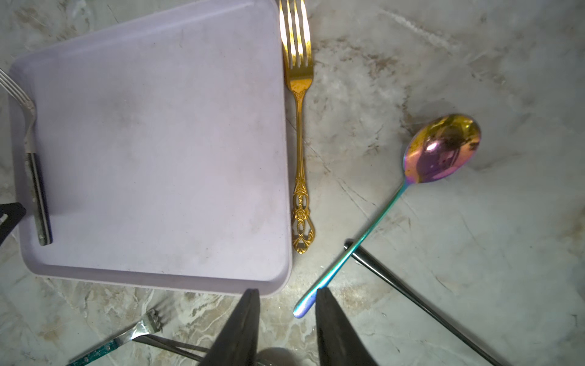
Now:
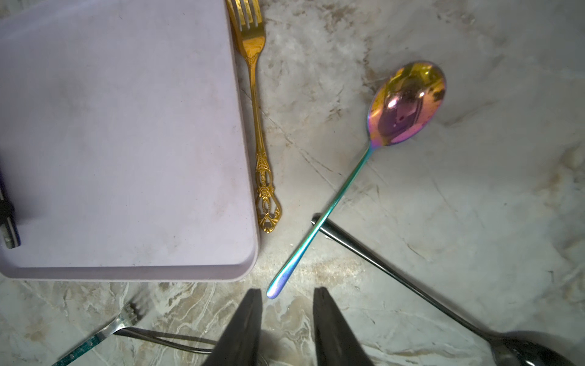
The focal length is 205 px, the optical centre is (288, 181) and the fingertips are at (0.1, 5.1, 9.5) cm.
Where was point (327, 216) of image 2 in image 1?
[360, 243]
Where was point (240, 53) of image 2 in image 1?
[288, 88]
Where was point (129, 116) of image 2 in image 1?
[176, 132]
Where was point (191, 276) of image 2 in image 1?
[218, 289]
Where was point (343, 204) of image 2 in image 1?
[375, 233]
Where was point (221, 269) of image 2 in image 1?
[250, 284]
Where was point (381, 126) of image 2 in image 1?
[419, 166]
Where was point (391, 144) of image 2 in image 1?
[425, 181]
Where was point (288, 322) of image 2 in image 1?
[312, 343]
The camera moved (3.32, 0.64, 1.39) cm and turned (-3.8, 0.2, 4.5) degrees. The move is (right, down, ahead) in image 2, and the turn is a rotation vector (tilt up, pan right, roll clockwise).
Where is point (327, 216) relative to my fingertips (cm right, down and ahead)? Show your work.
In image 1: (360, 243)
Lens distortion: small
Corrected for the turn = (360, 243) rotated by (3.8, -0.2, -4.5) degrees = (362, 223)
Parallax in x = 362 - 327 = 35 px
Pixels from centre = 362 - 288 = 74 px
Depth = (focal length * move right - pixels from centre * move ahead) / parallax = (205 * 3.32 - 74 * 1.39) / 35 = (680.6 - 102.86) / 35 = 577.74 / 35 = 16.5 cm
Right of the camera: about 3.2 cm
Down from the camera: about 2.6 cm
Offset = (right, down, depth) - fingertips = (3.2, 2.6, 16.5) - (0.1, 5.1, 9.5) = (3.1, -2.5, 7.0) cm
Would the fingertips close on that exact spot? no
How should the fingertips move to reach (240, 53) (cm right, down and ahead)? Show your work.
In image 1: (288, 88)
Lens distortion: small
Corrected for the turn = (288, 88) rotated by (3.8, -0.2, -4.5) degrees = (279, 71)
Parallax in x = 279 - 240 = 39 px
Pixels from centre = 279 - 288 = -9 px
Depth = (focal length * move right - pixels from centre * move ahead) / parallax = (205 * 3.32 - (-9) * 1.39) / 39 = (680.6 - (-12.51)) / 39 = 693.11 / 39 = 17.8 cm
Right of the camera: about -4.1 cm
Down from the camera: about -10.4 cm
Offset = (right, down, depth) - fingertips = (-4.1, -10.4, 17.8) - (0.1, 5.1, 9.5) = (-4.2, -15.5, 8.3) cm
Would the fingertips close on that exact spot? no
